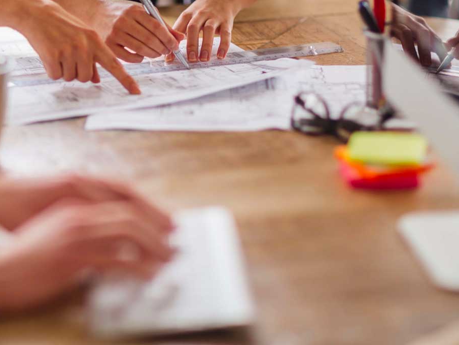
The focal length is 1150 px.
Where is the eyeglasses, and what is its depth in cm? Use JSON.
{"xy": [339, 126], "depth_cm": 118.6}
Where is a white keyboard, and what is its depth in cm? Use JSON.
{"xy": [180, 285], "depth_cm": 95.2}
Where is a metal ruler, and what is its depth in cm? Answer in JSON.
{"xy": [176, 65], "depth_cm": 144.1}
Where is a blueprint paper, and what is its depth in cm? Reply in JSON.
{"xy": [148, 84], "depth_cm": 136.2}
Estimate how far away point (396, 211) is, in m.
1.051
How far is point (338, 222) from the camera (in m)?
1.038
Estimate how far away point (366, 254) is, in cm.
99.5
